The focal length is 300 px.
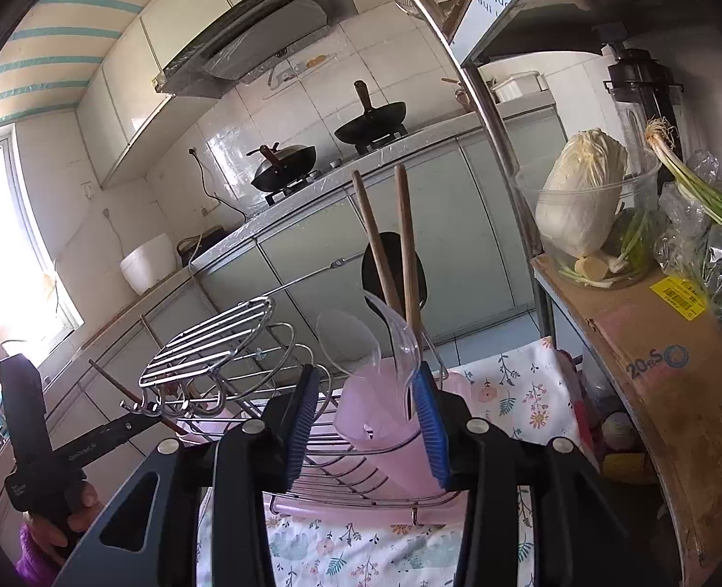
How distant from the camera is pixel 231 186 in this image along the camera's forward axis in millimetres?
1514

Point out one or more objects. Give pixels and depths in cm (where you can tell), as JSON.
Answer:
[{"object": "cardboard box", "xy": [665, 386]}, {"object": "black spatula", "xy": [395, 271], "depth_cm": 15.1}]

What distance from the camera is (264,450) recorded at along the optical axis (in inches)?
2.91

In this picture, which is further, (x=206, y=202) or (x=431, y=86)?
(x=206, y=202)

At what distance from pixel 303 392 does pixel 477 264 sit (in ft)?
3.186

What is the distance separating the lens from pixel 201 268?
1.127m

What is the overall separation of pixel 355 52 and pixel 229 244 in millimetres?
1105

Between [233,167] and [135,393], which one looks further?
[233,167]

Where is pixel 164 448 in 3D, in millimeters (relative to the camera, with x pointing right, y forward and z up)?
(-58, 63, -45)

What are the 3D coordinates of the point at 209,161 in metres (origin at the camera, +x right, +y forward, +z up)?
(-0.893, 1.451, 0.777)

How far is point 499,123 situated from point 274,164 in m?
0.866

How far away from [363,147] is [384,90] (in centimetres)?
41.4

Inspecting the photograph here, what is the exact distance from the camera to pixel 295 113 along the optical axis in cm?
128.6

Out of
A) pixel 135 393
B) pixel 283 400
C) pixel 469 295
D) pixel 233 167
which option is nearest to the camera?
pixel 283 400

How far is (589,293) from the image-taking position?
0.305 metres

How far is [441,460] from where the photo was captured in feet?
0.238

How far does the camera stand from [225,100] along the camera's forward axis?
126.6 centimetres

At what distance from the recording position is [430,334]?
1.137m
